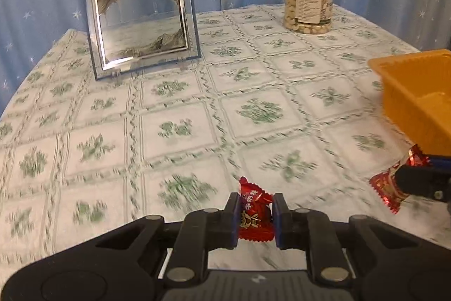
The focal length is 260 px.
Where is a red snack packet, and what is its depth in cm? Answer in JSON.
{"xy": [256, 228], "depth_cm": 13.8}
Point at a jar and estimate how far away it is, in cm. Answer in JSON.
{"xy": [308, 1], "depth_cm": 44.8}
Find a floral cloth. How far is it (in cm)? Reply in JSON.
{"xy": [283, 109], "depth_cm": 31.3}
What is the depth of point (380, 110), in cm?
31.4
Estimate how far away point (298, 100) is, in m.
0.326
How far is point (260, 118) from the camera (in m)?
0.301
